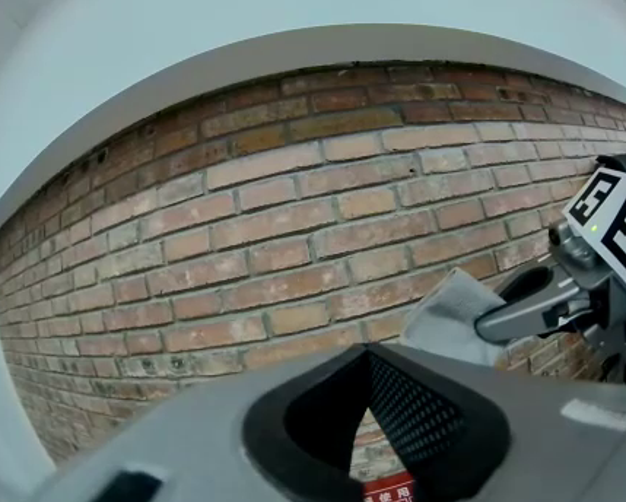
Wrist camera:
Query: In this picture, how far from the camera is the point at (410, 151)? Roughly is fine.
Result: About 388 millimeters
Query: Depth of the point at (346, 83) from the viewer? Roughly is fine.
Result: About 400 millimeters
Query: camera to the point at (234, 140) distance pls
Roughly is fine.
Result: About 422 millimeters
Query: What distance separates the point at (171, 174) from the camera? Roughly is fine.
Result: About 436 millimeters
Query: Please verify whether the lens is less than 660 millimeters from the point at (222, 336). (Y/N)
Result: Y
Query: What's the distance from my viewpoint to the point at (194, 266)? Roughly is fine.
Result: About 426 millimeters
